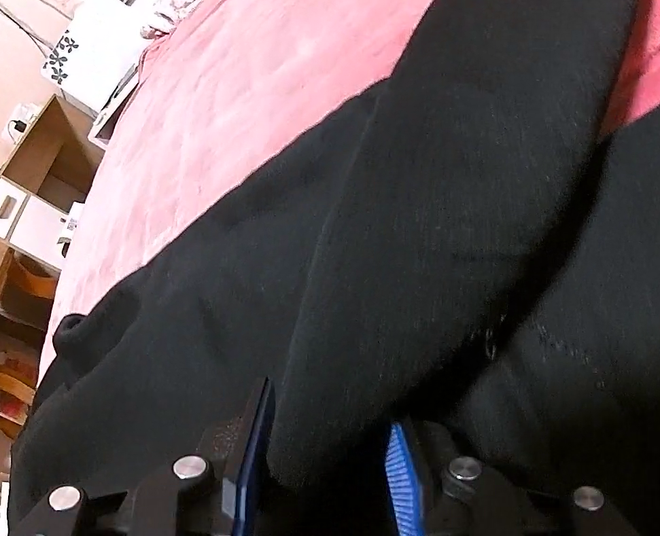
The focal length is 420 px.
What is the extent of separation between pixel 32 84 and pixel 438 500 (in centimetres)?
241.9

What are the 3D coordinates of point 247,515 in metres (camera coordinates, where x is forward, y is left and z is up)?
(0.070, 0.016, -0.048)

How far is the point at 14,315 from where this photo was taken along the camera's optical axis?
1.43 m

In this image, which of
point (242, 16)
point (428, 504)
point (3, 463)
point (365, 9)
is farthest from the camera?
point (3, 463)

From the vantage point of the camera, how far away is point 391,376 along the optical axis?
103mm

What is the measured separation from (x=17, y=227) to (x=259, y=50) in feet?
4.66

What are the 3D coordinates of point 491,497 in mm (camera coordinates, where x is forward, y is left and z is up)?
(65, -31, -42)

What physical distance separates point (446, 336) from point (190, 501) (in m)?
0.07

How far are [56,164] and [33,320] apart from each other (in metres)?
1.01

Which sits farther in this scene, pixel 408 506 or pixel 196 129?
pixel 196 129

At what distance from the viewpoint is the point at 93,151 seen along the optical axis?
2.00 meters

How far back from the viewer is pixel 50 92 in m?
1.67

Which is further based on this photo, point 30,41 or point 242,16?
point 30,41

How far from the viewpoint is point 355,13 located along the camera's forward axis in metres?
0.33

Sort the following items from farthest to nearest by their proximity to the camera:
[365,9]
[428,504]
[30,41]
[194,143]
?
[30,41] → [194,143] → [365,9] → [428,504]

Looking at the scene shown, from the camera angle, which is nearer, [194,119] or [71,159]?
[194,119]

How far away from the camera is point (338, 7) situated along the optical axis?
353 mm

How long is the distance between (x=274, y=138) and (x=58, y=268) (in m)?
1.49

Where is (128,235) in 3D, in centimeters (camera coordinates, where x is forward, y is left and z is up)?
(43.5, 22.8, 3.9)

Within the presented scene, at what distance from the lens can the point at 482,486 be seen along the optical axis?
69 millimetres

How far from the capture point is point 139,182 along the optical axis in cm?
49.4

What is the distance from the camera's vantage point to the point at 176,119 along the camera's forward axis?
510mm
